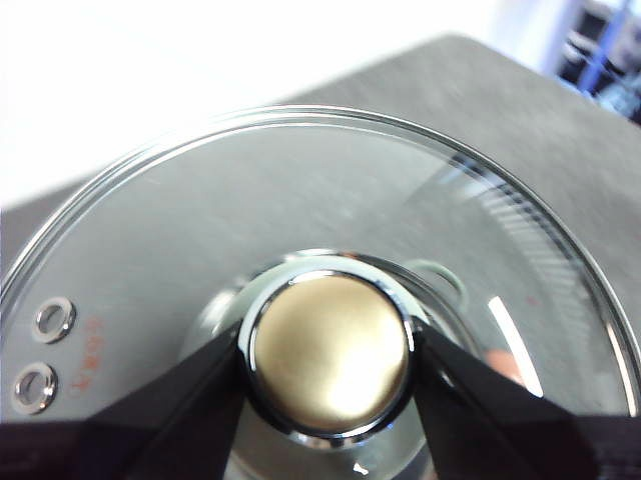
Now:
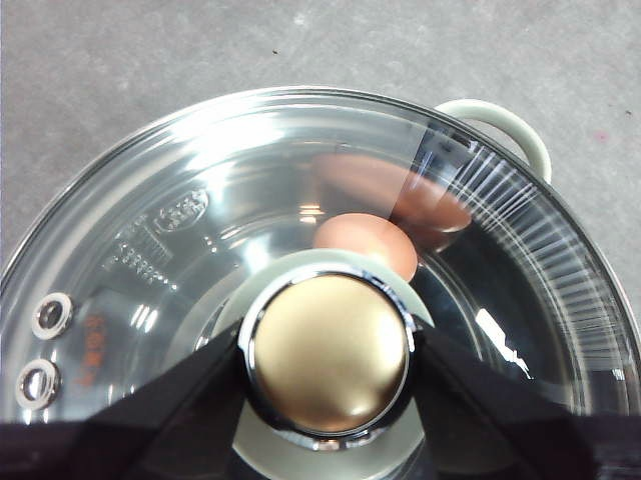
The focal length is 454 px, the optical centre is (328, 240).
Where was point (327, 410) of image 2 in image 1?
moved
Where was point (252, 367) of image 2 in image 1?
moved
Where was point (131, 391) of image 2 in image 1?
on the gripper
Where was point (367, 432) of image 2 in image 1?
moved
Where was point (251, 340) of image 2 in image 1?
moved
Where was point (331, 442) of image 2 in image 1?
moved
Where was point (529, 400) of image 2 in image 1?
on the gripper
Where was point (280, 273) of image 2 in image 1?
moved
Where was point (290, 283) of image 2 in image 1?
moved
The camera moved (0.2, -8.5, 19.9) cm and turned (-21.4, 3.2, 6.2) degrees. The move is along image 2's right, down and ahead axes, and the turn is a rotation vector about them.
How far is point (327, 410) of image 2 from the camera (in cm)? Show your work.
Match in image 1: it moved, so can't triangulate
Depth by eye ~ 10.7 cm
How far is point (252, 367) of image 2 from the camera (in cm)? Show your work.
Match in image 1: it moved, so can't triangulate
Depth by eye ~ 11.1 cm
